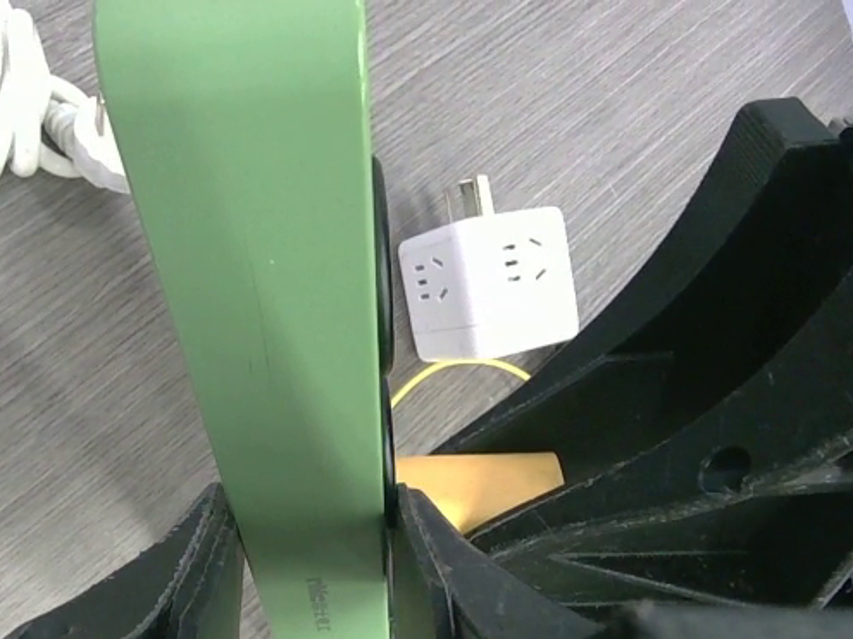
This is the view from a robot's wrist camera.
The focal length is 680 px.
Planning a pinch grasp on the white adapter at (490, 291): how wide is it in mm? Leave out the unit.
Answer: 70
Estimate depth: the white adapter at (490, 291). [mm] Leave out the unit.
Answer: 273
How far is the yellow block at (471, 486) away from the white adapter at (490, 291) in mm? Leave out the unit.
Answer: 131
How far back from the lens is the yellow block at (471, 486) in mm? Leave out the unit.
Answer: 165
